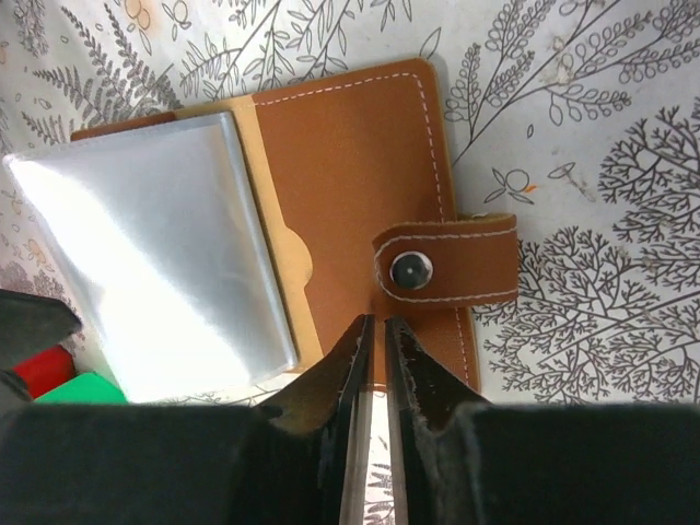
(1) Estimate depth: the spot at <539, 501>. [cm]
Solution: 2.9
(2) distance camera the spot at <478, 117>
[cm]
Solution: 11.6
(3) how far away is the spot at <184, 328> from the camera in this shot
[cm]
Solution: 17.4
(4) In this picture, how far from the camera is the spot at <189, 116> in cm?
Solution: 17.2
